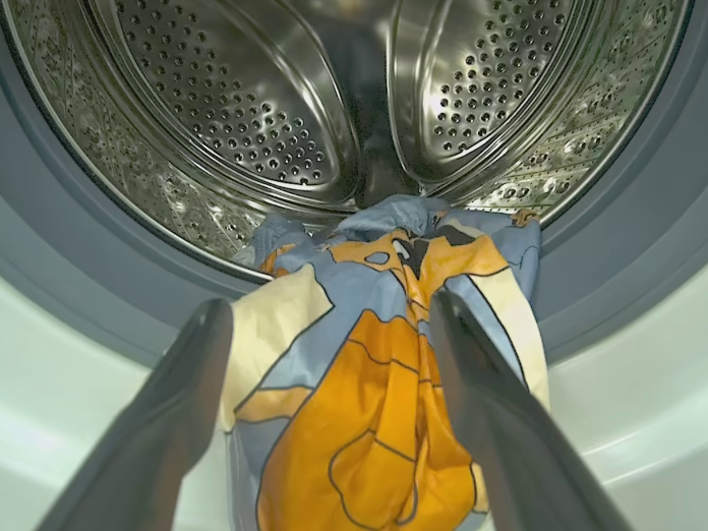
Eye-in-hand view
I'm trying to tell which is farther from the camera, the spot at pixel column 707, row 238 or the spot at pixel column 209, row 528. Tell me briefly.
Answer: The spot at pixel column 209, row 528, it's more distant.
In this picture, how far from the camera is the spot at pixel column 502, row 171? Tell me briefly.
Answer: About 52.9 centimeters from the camera.
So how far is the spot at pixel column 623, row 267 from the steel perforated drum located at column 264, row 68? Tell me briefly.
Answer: Looks like 38.8 centimeters.
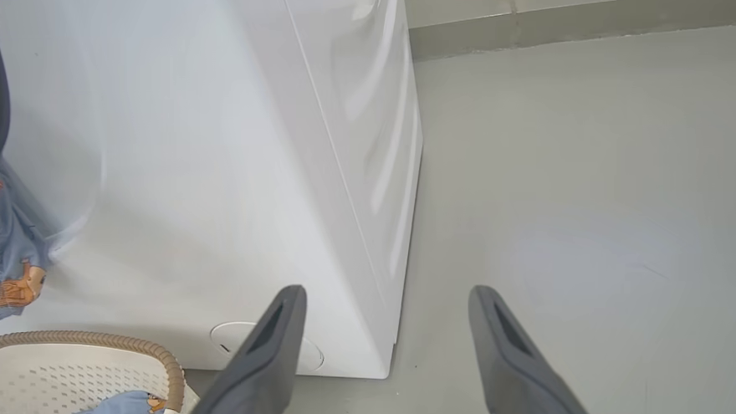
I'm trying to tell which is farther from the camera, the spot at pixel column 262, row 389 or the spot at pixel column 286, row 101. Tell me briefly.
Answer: The spot at pixel column 286, row 101, it's more distant.
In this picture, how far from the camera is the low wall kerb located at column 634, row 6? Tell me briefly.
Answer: About 74.8 centimeters from the camera.
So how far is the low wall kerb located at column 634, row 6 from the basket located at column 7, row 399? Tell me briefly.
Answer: Looks like 109.6 centimeters.
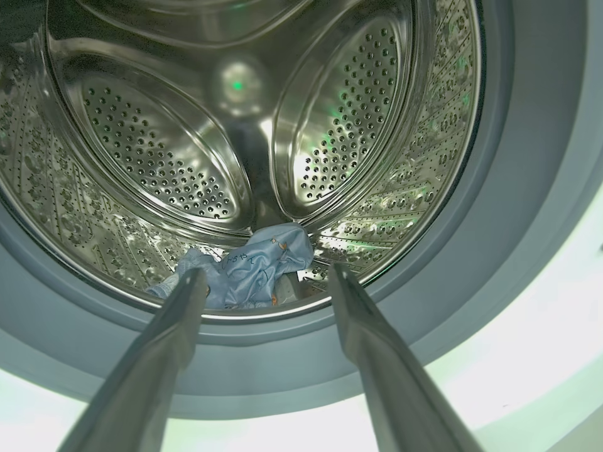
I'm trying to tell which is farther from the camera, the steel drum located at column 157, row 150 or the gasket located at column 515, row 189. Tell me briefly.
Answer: The steel drum, it's more distant.
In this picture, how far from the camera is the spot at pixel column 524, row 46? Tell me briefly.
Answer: About 14.0 centimeters from the camera.
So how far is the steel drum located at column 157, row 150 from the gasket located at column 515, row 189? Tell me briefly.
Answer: Looks like 43.7 centimeters.
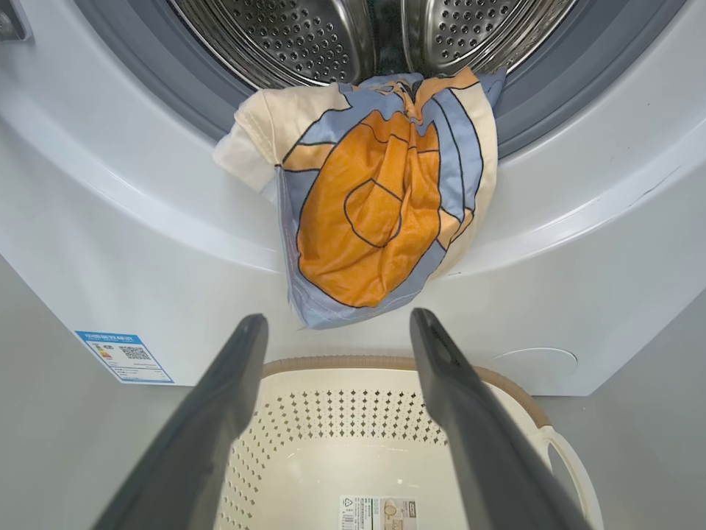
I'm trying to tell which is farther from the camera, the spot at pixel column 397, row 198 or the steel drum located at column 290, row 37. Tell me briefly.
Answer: The steel drum located at column 290, row 37, it's more distant.
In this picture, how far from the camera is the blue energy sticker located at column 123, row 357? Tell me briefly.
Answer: About 38.3 centimeters from the camera.
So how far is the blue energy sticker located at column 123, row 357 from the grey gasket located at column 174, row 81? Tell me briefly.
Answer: Looks like 31.1 centimeters.
